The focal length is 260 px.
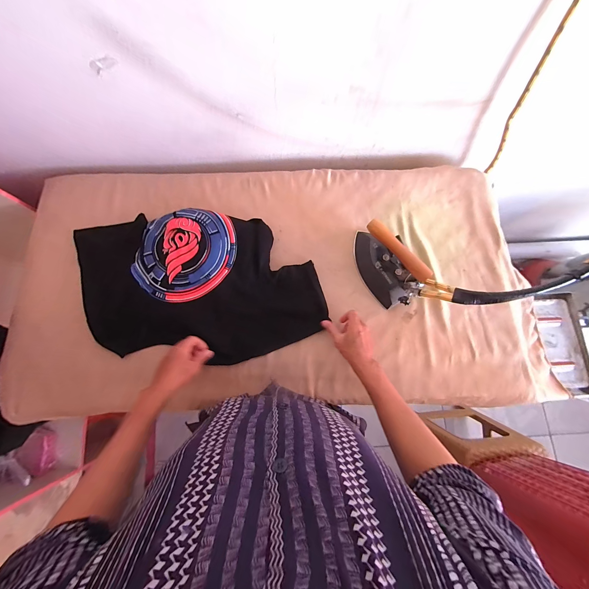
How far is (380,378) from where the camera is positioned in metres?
0.466

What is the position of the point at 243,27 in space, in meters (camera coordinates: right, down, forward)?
(-0.086, -0.452, 0.442)

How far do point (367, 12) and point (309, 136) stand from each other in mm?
259

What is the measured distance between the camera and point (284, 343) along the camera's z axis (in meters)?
0.600

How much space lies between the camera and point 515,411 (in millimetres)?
1469

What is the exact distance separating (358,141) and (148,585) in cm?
83.7

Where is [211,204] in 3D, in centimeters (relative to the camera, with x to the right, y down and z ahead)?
(-21.9, -23.6, 68.6)

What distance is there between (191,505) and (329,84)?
2.331ft

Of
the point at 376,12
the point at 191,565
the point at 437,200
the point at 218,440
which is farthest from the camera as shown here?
the point at 437,200

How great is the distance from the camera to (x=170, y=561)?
18.1 cm

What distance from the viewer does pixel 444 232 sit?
26.84 inches

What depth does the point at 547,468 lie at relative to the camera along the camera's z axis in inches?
27.88

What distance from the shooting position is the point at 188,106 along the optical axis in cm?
57.6

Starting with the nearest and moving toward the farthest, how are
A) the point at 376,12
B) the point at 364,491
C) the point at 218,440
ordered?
the point at 364,491 < the point at 218,440 < the point at 376,12

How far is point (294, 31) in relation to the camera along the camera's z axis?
45.2cm

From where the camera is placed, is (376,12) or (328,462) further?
(376,12)

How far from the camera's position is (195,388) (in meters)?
0.601

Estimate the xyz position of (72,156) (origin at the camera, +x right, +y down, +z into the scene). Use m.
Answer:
(-0.765, -0.474, 0.901)

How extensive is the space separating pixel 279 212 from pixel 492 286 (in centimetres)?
55.5

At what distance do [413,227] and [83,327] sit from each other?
2.746 feet

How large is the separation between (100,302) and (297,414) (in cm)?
55.1

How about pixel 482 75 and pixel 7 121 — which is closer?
pixel 482 75

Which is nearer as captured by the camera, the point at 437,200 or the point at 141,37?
the point at 141,37
